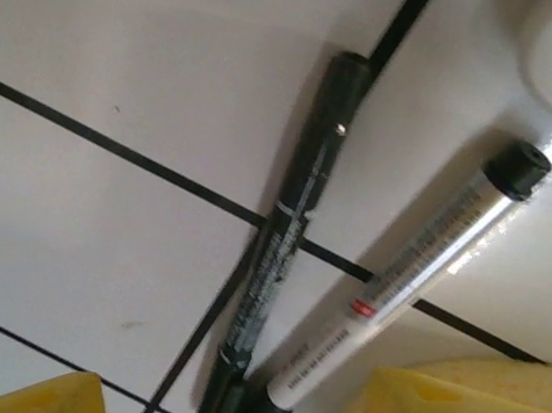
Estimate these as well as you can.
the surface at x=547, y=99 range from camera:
9 cm
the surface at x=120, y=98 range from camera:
12 cm
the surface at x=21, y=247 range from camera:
16 cm
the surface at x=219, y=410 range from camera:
17 cm
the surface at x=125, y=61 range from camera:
11 cm
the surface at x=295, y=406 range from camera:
17 cm
